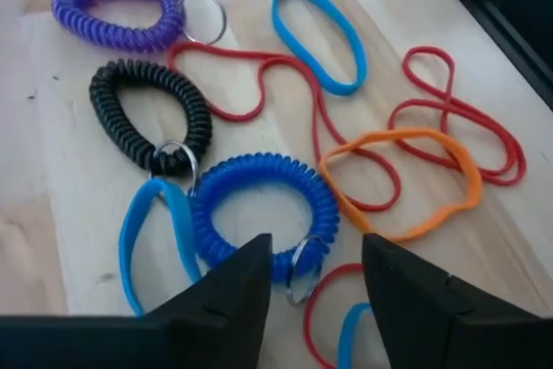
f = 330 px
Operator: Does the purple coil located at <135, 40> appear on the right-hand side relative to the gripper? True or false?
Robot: false
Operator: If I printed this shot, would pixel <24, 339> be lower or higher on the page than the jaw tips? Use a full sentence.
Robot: In the shot, pixel <24, 339> appears lower than the jaw tips.
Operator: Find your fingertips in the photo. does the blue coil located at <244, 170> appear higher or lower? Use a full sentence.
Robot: The blue coil located at <244, 170> is higher in the photo.
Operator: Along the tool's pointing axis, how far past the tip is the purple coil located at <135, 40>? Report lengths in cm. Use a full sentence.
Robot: Along the gripper's pointing direction, the purple coil located at <135, 40> lies ahead of the fingertips by 5.9 centimeters.
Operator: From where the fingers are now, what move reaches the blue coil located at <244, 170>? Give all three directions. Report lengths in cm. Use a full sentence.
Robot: Using the gripper's own axes, the move from the fingertips to the blue coil located at <244, 170> is 2.7 centimeters left, 1.9 centimeters up and 2.3 centimeters forward.
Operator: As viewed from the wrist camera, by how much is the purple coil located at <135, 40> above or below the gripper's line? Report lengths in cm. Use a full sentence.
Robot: In the wrist camera image, the vertical offset of the purple coil located at <135, 40> from the gripper's pointing line is 6.7 centimeters up.
